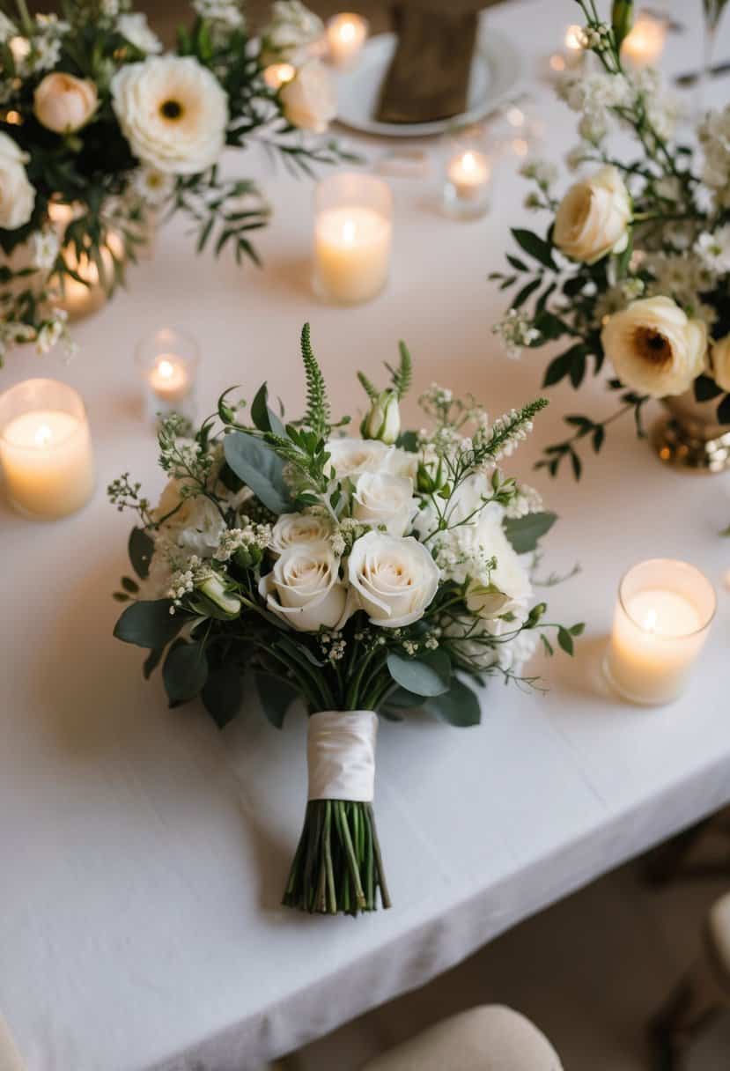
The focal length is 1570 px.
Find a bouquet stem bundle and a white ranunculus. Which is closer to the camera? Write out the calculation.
Bouquet stem bundle: at (337, 861), depth ~ 104.6 cm
White ranunculus: at (172, 113), depth ~ 128.7 cm
Depths: 104.6 < 128.7
Closer to the camera: bouquet stem bundle
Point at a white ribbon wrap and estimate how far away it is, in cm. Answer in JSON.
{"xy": [342, 755], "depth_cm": 105.2}
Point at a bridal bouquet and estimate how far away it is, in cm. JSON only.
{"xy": [336, 587], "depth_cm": 99.8}
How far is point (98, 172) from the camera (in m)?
1.314
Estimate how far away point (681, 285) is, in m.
1.180
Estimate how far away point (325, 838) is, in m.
1.041
